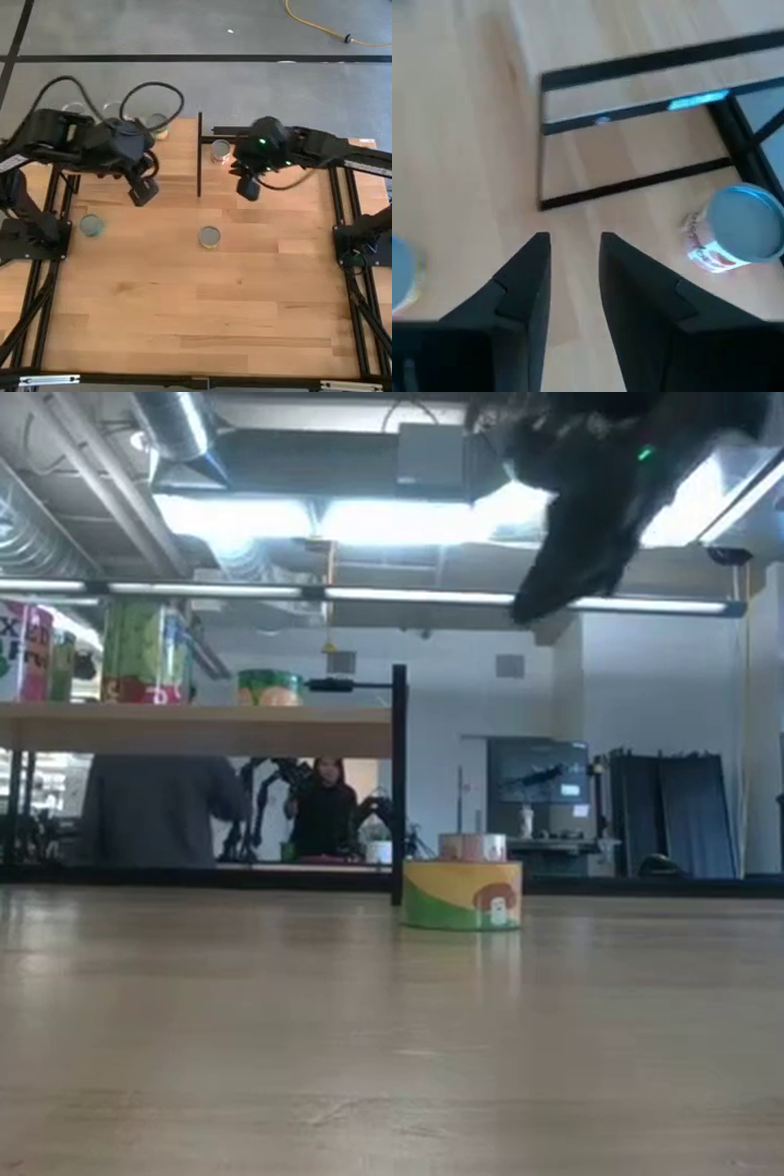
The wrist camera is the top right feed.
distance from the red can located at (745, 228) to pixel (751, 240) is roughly 1.0 centimetres
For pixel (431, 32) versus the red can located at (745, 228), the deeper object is pixel (431, 32).
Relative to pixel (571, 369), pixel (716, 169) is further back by 8.3 centimetres.
